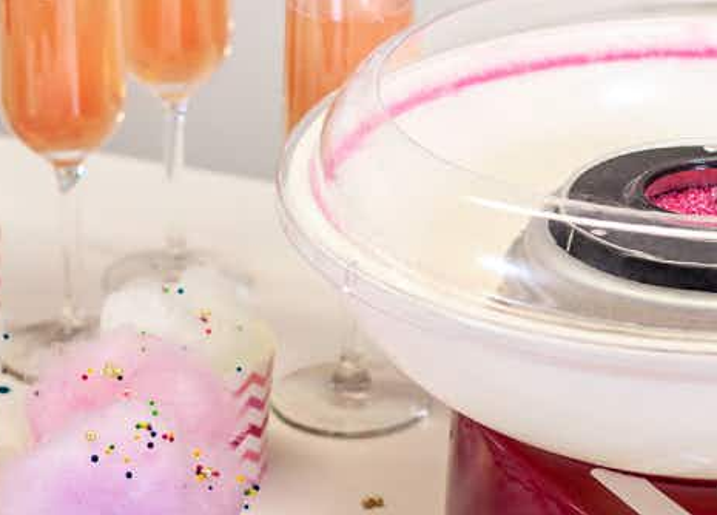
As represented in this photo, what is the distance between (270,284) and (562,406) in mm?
621

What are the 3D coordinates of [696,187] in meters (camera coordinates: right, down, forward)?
(0.17, -0.04, 1.08)

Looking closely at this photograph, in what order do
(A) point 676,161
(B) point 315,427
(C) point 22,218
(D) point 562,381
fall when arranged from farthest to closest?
(C) point 22,218, (B) point 315,427, (A) point 676,161, (D) point 562,381

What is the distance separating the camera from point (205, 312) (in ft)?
4.09

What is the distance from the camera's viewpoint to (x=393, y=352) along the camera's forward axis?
3.32 ft

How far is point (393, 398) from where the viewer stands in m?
1.37

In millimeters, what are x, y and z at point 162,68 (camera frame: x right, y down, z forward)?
(-136, -131, 1459)

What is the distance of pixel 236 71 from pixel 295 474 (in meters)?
1.02

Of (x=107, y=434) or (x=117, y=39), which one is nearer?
(x=107, y=434)

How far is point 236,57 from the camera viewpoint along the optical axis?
88.0 inches

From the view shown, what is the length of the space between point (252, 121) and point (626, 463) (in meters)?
1.34

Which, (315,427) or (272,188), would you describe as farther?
(272,188)

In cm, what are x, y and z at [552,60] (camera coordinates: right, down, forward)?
(11, -11, 123)

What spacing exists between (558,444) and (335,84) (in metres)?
0.43

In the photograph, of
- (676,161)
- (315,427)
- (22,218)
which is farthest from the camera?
(22,218)

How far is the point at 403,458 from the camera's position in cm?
130

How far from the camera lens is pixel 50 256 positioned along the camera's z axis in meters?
1.58

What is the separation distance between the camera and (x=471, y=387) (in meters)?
0.97

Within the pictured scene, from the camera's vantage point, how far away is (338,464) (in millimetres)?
1293

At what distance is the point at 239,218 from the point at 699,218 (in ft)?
2.39

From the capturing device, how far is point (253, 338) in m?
1.24

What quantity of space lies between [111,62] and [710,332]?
1.83 feet

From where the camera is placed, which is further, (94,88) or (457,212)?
(94,88)
